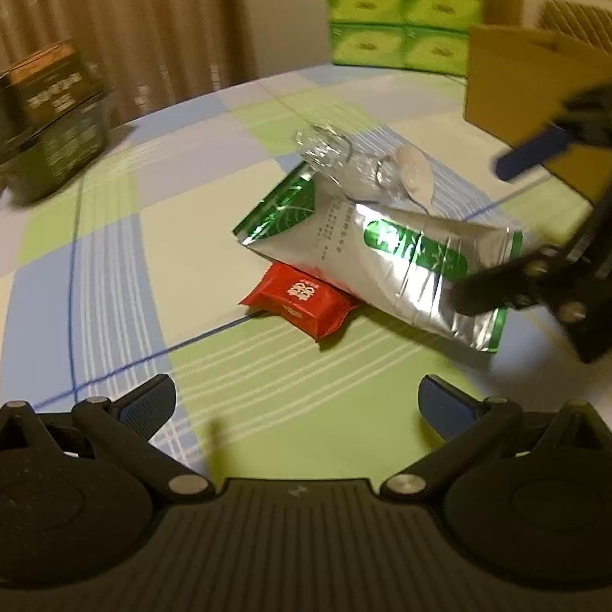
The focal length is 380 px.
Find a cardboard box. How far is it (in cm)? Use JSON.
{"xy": [522, 74], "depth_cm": 27.6}
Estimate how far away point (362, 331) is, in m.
0.214
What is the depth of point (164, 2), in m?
0.910
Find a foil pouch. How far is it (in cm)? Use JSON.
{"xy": [400, 261], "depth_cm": 19.5}
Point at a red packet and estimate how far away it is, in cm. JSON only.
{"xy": [306, 301], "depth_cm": 21.1}
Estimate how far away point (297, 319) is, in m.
0.214
